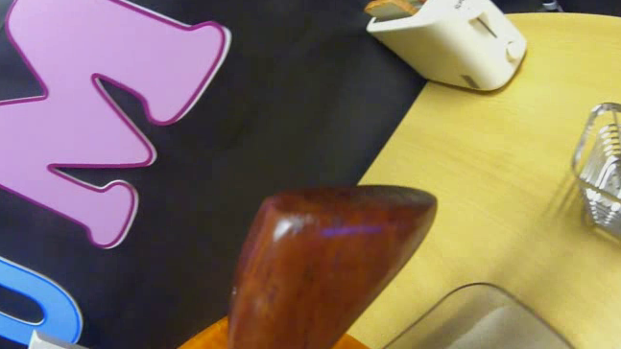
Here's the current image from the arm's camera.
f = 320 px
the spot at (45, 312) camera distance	29.1 centimeters
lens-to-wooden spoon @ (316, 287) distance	5.4 centimeters
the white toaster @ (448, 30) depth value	30.6 centimeters
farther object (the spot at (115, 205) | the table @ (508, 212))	The spot at (115, 205)
